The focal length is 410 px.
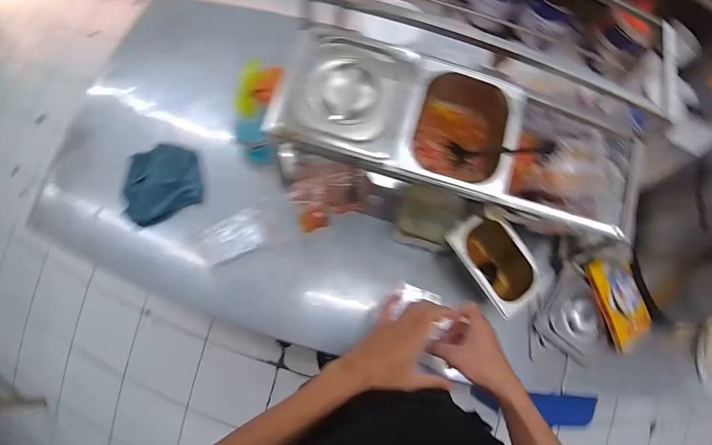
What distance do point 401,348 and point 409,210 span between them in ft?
0.955

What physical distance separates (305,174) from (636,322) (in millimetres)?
748

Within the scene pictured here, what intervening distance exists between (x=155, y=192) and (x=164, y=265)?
0.149 meters

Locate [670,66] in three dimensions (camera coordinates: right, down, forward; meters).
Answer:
(0.513, -0.236, 0.478)

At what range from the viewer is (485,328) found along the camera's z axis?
51.4 cm

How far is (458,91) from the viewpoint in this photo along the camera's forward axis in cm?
65.9

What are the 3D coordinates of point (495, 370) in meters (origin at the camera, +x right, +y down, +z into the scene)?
(0.172, 0.193, 0.471)

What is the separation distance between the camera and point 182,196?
73.1 centimetres

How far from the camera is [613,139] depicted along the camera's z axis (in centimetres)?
74.5

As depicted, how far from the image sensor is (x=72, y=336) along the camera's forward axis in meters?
1.367

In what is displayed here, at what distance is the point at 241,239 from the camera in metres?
0.723

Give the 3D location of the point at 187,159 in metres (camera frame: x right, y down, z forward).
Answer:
(-0.315, -0.110, 0.703)

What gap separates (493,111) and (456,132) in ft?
0.280

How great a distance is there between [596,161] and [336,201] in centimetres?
52.6

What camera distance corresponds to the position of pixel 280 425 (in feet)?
1.513

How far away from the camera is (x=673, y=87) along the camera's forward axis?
0.492 m

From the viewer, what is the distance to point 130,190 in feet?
2.364
